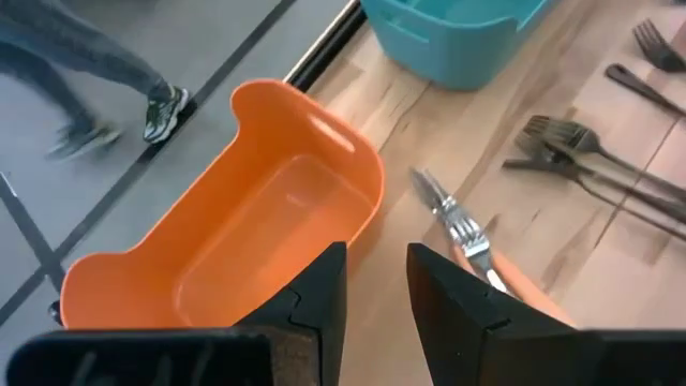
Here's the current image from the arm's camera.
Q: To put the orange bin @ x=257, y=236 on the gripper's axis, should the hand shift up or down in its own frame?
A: down
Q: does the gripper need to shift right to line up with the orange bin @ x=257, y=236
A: no
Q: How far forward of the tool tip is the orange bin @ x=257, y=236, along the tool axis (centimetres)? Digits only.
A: 25.9
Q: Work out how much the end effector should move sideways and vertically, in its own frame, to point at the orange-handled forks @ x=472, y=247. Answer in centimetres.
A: right 10.9, then down 10.3
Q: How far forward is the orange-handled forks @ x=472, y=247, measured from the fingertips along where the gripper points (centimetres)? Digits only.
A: 19.8
